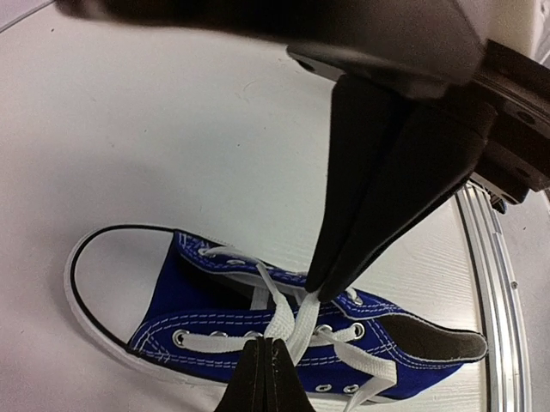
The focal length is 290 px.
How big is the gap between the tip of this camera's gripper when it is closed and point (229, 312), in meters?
0.042

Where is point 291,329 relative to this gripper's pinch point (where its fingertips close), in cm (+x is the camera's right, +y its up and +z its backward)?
(0.9, 0.0, -1.7)

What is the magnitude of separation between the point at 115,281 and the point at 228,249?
0.204ft

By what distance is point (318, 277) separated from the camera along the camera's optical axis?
0.106 metres

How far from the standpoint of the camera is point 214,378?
13.1cm

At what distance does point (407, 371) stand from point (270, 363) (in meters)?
0.106

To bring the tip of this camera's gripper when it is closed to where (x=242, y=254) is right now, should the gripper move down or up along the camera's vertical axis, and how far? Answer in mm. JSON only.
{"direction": "up", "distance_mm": 23}

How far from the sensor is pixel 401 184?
7.6cm

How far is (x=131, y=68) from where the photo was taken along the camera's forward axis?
283mm

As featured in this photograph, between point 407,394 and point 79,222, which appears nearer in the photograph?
point 407,394

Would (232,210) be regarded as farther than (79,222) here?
Yes

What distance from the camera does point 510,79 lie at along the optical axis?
0.182ft

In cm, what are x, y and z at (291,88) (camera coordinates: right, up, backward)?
(3.2, 14.6, -36.2)

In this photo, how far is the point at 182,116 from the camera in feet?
0.871

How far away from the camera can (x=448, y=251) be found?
0.969 feet

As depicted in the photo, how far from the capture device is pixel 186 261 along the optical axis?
146 mm

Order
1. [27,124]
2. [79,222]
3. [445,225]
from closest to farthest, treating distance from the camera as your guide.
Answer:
[79,222], [27,124], [445,225]

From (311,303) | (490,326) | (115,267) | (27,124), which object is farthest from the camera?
(490,326)

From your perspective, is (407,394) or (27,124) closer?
(407,394)

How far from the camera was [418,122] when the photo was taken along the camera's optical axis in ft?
0.222

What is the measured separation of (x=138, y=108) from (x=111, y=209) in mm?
114

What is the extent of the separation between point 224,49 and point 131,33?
134mm

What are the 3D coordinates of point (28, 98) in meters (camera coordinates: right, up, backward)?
(-0.238, 0.102, -0.212)

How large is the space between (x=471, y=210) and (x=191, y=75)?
0.417 m

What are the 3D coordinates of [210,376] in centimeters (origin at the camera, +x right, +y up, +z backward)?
(-2.9, -9.0, -13.0)

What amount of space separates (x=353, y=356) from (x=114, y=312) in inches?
4.54

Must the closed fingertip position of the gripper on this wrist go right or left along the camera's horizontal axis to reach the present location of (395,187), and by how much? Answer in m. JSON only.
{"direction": "right", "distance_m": 0.036}
